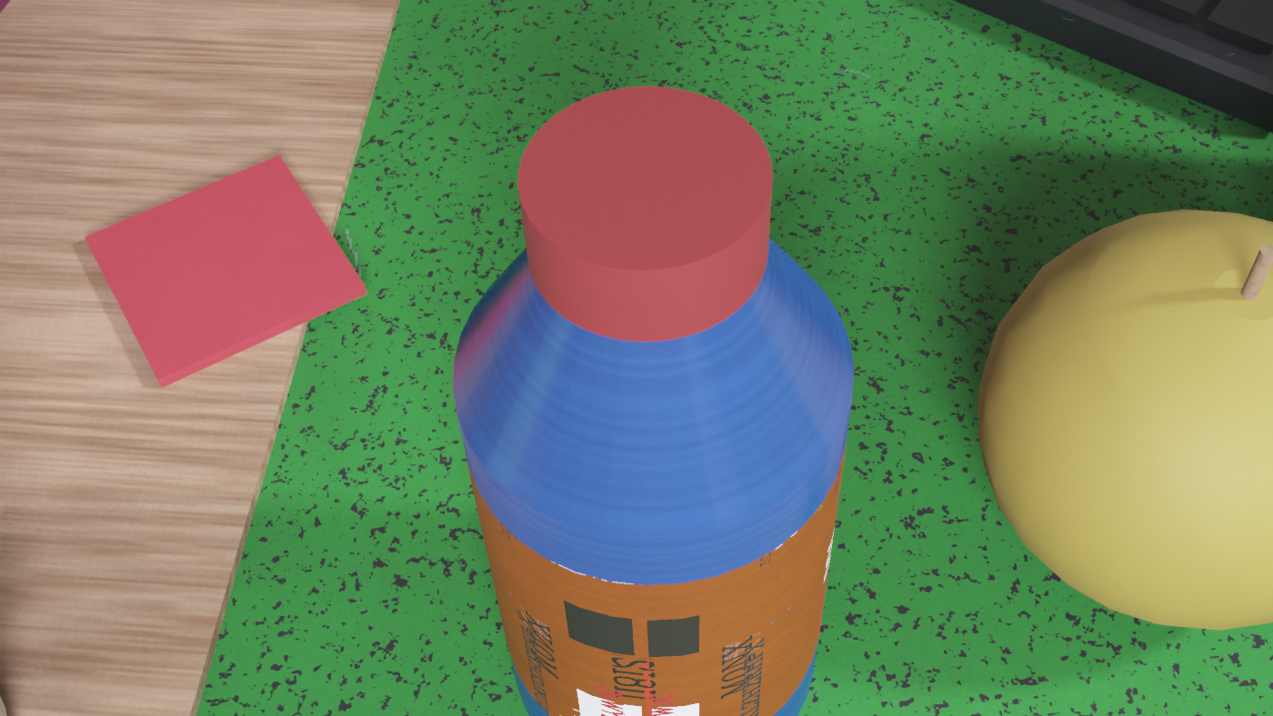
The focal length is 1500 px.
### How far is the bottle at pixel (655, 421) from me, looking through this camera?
0.183 m

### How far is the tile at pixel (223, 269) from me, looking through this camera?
0.325 m

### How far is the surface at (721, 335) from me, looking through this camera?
0.182 m

